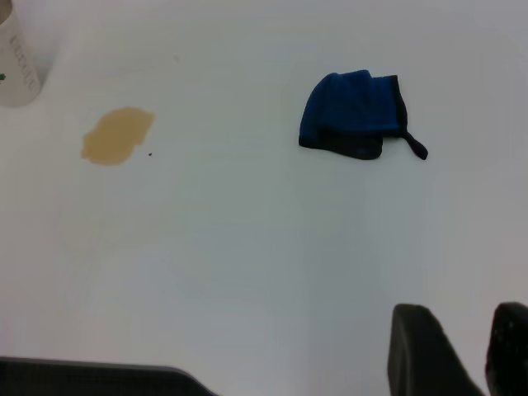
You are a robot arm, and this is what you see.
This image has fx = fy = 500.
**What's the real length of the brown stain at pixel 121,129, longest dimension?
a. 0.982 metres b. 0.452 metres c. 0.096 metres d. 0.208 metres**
c

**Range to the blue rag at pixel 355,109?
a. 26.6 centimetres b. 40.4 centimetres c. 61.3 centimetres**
c

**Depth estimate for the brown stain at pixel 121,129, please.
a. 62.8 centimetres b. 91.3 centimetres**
a

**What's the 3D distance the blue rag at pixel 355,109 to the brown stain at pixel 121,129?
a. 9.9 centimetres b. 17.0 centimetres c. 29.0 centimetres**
c

